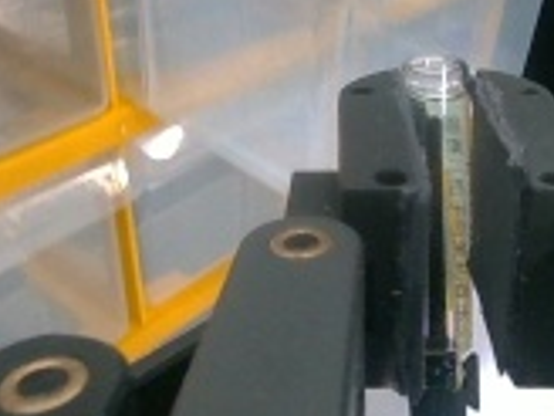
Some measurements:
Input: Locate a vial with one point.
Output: (450, 214)
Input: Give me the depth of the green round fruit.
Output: No green round fruit in view, so I can't say.
